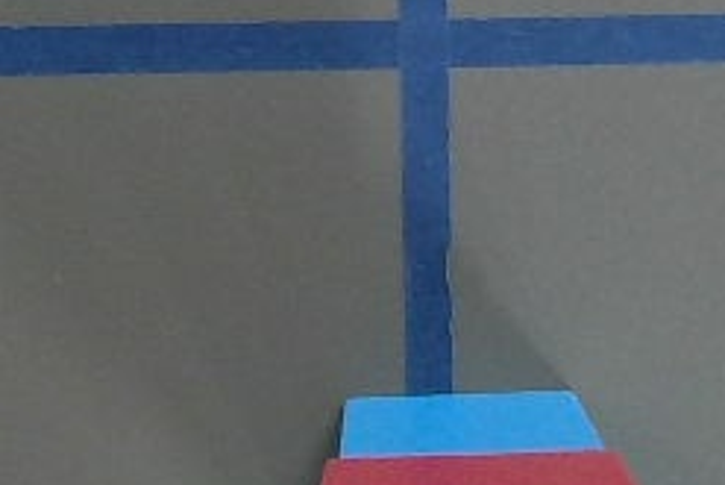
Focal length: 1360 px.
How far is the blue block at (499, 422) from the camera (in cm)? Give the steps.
Physical size ≈ 4.7 cm
Opposite edges: (343, 428), (590, 420)
Apparent size = √((590 - 343)² + (428 - 420)²) = 247 px
Distance from the camera = focal length · physical size / apparent size = 1360 · 4.7 / 247 = 25.9 cm
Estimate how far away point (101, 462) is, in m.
0.28
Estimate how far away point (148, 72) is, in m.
0.28
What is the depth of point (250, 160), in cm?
27.9
